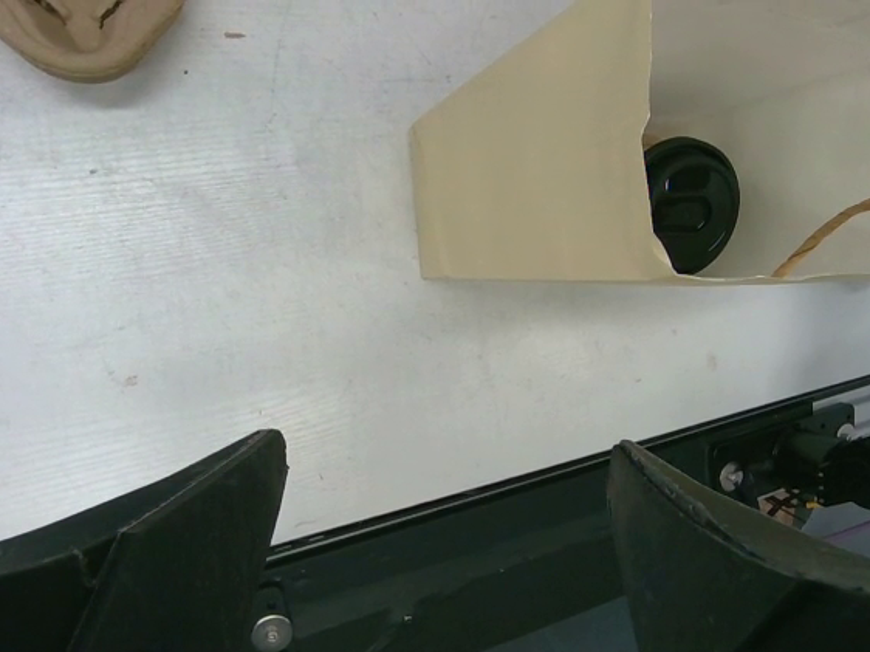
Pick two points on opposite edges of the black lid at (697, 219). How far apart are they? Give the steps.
Real span: about 8.3 cm
Edge pixels: (687, 138), (704, 267)
Span in the image = sqrt((704 - 687)^2 + (267 - 138)^2) = 130 px
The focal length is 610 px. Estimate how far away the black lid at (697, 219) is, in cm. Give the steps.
Depth = focal length * real span / span in the image = 610 * 8.3 / 130 = 38.9 cm
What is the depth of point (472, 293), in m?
0.474
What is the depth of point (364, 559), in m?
0.474
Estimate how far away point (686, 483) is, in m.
0.109
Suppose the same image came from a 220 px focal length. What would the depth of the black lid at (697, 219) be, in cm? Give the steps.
Depth = focal length * real span / span in the image = 220 * 8.3 / 130 = 14.0 cm
